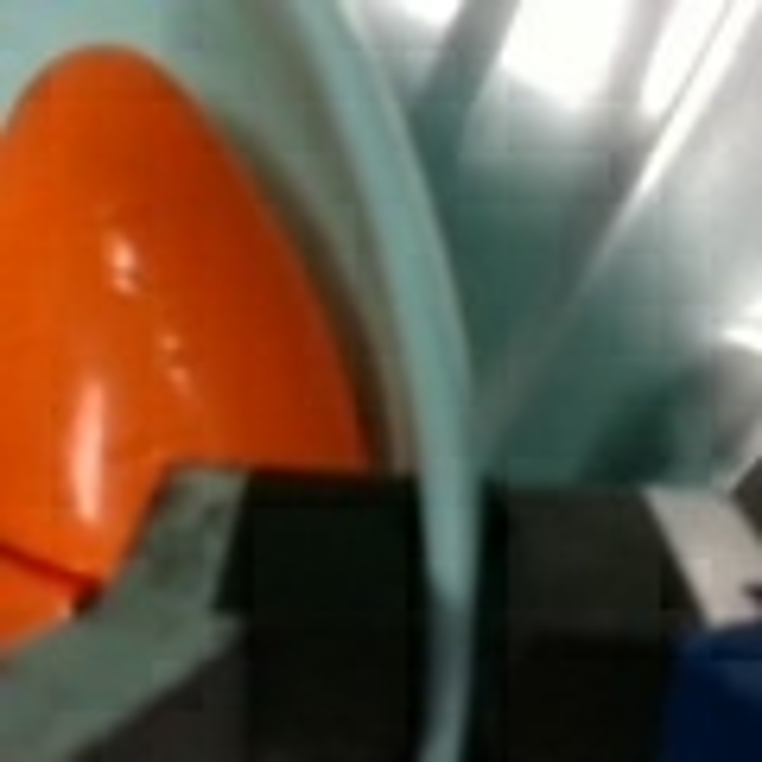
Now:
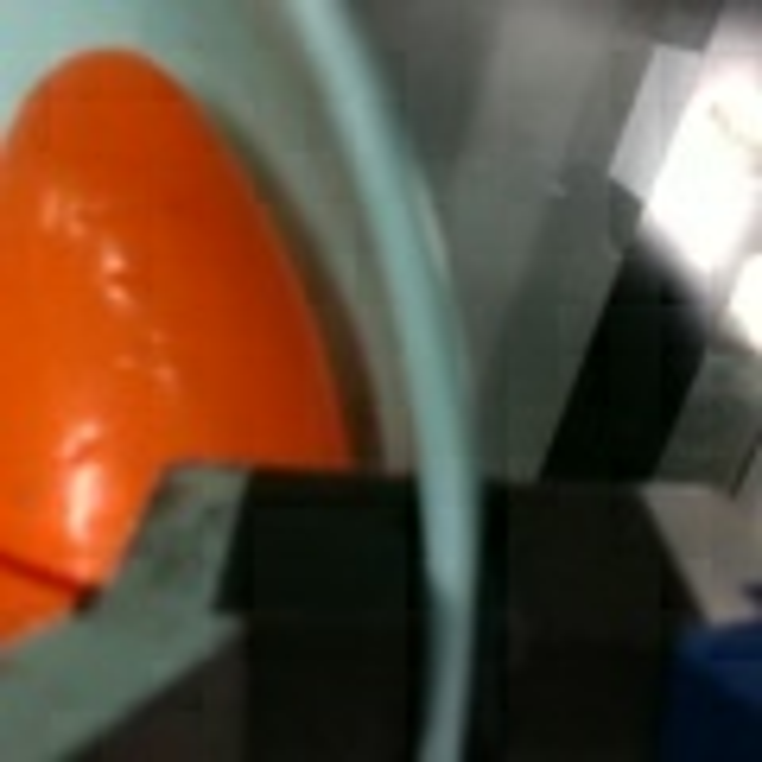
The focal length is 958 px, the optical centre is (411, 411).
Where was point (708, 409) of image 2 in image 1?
out of view
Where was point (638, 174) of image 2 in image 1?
out of view
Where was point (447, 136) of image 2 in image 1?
out of view
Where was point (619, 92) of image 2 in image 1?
out of view
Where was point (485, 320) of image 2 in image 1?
out of view
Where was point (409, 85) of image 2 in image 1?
out of view
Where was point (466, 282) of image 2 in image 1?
out of view
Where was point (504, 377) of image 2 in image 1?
out of view
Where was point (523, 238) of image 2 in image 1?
out of view
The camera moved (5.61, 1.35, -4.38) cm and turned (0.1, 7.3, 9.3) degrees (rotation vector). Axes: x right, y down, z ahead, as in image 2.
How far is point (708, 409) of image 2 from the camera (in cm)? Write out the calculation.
Same point in image 1: out of view, so can't triangulate
Depth by eye ≈ 14.9 cm
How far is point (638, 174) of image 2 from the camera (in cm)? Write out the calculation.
Same point in image 1: out of view, so can't triangulate
Depth by eye ≈ 16.8 cm
